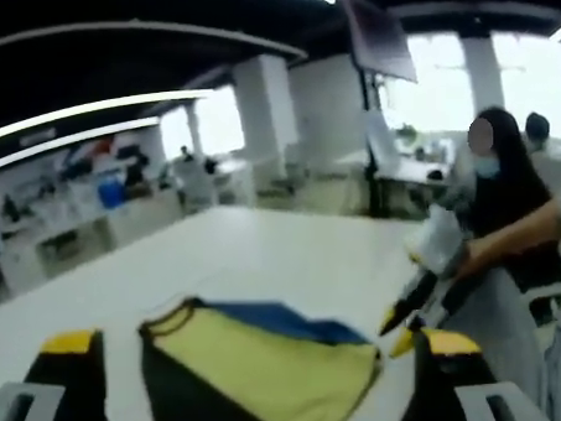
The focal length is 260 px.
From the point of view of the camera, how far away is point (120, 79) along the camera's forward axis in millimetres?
3696

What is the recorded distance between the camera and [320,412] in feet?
0.892

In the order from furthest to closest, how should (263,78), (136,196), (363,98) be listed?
(263,78) → (136,196) → (363,98)

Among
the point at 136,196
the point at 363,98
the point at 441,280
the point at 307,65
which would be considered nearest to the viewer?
the point at 441,280

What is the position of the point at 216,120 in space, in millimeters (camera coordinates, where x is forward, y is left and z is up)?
(5416, 1372, 1974)

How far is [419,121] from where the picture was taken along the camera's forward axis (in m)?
3.969

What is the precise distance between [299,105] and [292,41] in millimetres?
1400

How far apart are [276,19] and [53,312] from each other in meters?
4.443

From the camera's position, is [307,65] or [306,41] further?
[307,65]

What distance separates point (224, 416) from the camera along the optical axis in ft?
0.865

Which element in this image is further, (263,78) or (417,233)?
(263,78)

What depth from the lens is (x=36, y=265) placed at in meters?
1.475

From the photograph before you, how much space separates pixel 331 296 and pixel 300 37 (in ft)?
16.084

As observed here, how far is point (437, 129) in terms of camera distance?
3.835 meters

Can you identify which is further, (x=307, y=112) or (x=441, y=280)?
(x=307, y=112)

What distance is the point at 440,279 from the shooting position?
290 millimetres

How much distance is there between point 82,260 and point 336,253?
3.760m

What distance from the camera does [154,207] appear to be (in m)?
2.407

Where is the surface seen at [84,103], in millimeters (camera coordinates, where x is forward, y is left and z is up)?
(3812, 3763, 2185)

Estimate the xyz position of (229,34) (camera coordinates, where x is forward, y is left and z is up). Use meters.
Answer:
(3.130, 0.665, 2.548)

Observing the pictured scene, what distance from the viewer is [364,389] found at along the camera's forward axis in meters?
0.298

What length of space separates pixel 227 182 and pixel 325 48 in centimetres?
361.9

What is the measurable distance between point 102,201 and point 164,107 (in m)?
4.697
